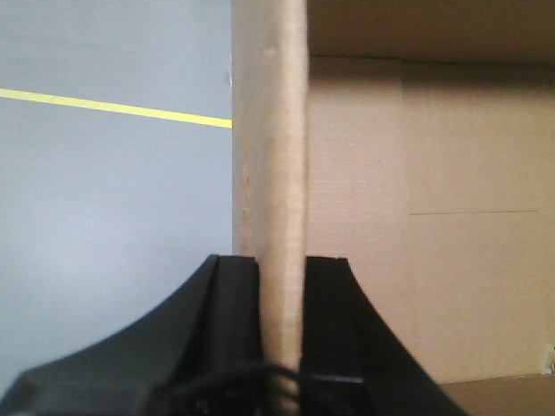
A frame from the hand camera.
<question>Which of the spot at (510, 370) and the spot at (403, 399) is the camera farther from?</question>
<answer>The farther one is the spot at (510, 370).</answer>
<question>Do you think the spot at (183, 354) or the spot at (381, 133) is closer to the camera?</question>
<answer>Looks like the spot at (183, 354).</answer>
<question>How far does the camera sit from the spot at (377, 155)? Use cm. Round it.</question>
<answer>Roughly 34 centimetres from the viewpoint.</answer>
